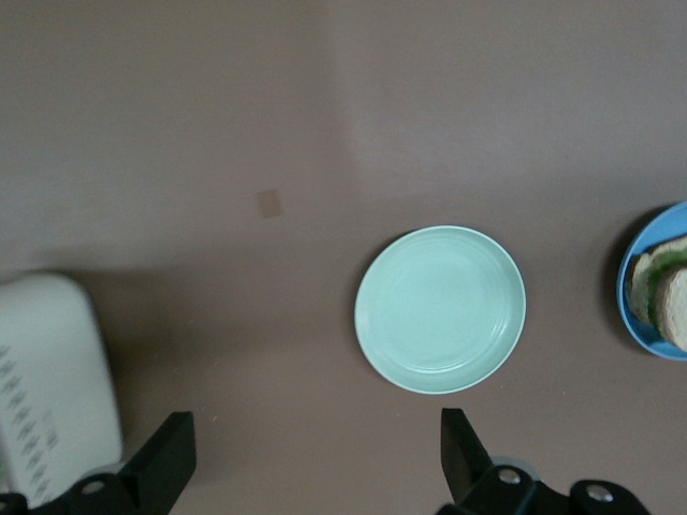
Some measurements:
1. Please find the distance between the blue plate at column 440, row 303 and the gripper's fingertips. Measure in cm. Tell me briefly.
Estimated at 34.9 centimetres.
